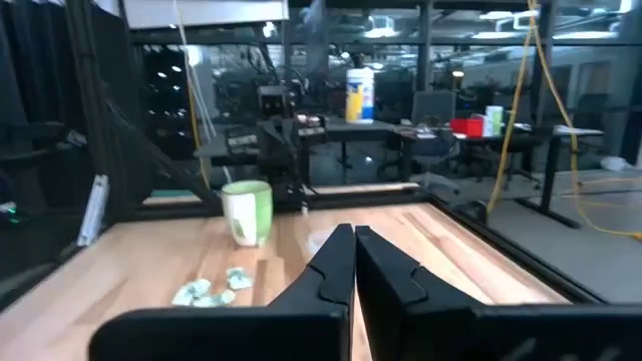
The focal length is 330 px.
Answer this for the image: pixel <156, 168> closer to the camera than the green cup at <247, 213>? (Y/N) N
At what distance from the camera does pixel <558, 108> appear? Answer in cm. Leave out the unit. 347
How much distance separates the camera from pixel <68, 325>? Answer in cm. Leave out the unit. 39
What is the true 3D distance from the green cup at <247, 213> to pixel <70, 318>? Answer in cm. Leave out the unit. 27
